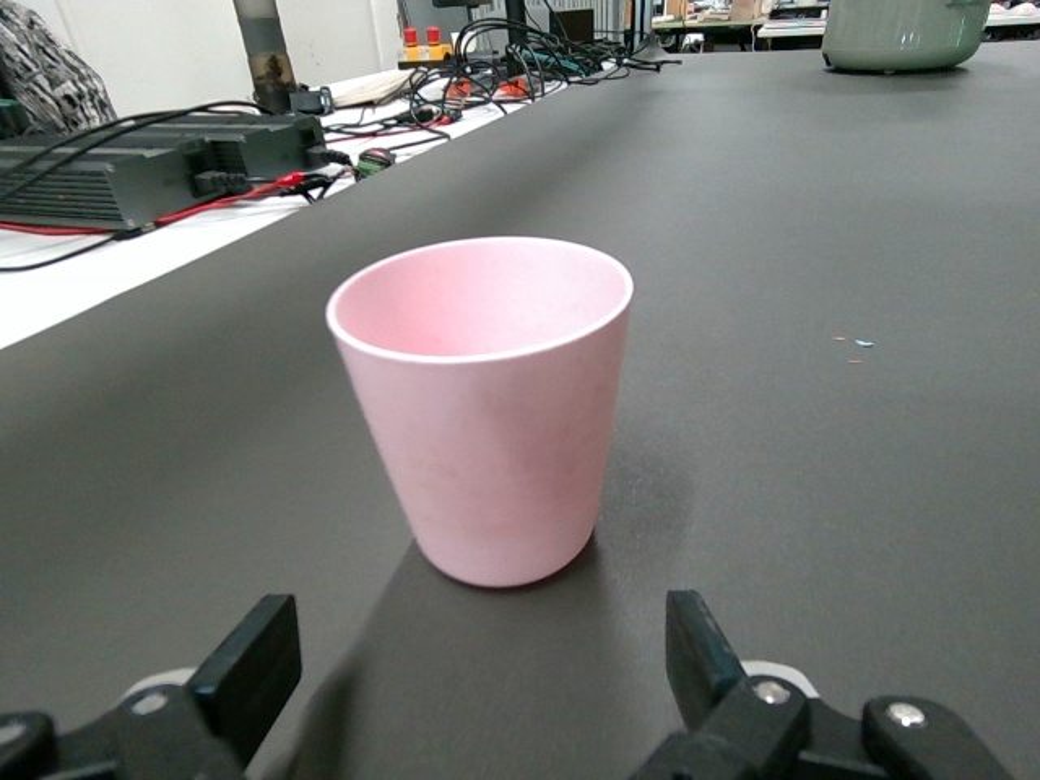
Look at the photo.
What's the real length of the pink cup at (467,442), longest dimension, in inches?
3.8 inches
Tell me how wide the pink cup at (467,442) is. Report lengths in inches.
2.5 inches
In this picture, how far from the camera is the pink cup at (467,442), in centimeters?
14.2 centimeters
